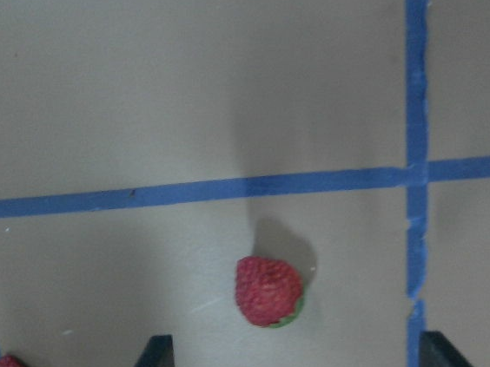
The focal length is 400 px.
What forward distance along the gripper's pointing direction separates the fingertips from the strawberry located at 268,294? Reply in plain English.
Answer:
Depth-wise, along the approach, the strawberry located at 268,294 lies in front of the fingers by 1.6 centimetres.
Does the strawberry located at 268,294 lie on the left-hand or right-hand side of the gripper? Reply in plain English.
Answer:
To reach the strawberry located at 268,294, the hand has to go left.
